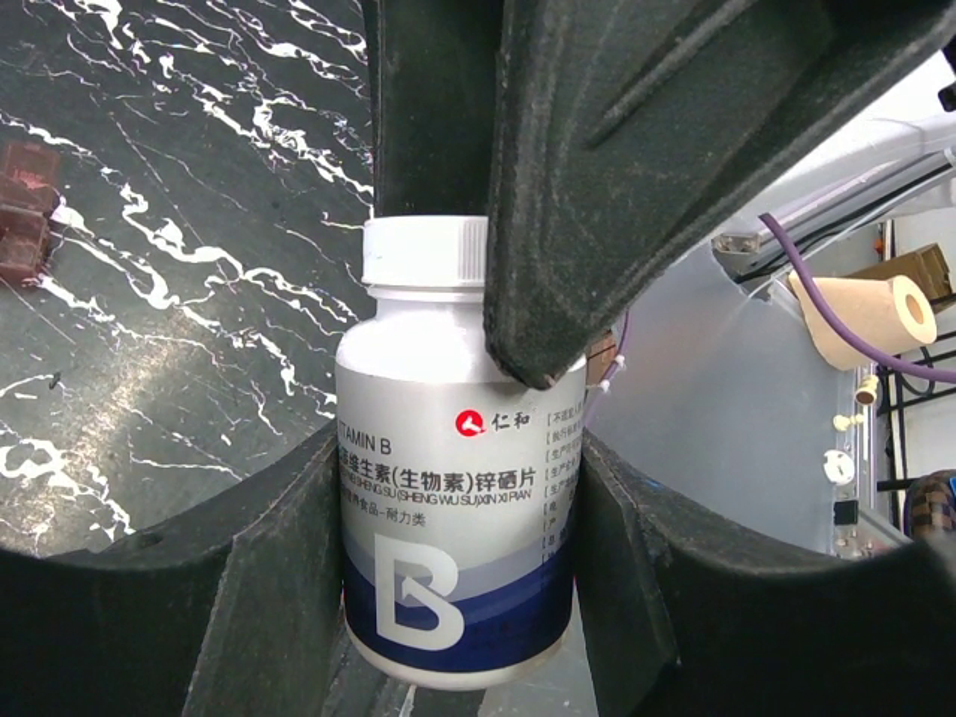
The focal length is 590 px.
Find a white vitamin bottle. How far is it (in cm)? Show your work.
Pixel: (459, 459)
Edge pixels: (460, 217), (460, 689)
Span in the image = 689 - 217 = 472 px
Real span ≈ 8.6 cm
Depth = focal length · real span / span in the image = 590 · 8.6 / 472 = 10.8 cm
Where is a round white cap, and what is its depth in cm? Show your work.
Pixel: (420, 253)
Edge pixels: (424, 215), (424, 287)
Span in the image = 287 - 215 = 72 px
Real span ≈ 1.2 cm
Depth = focal length · real span / span in the image = 590 · 1.2 / 72 = 9.8 cm
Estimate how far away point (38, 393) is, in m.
0.344
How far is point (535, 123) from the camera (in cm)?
7.5
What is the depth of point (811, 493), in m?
0.687
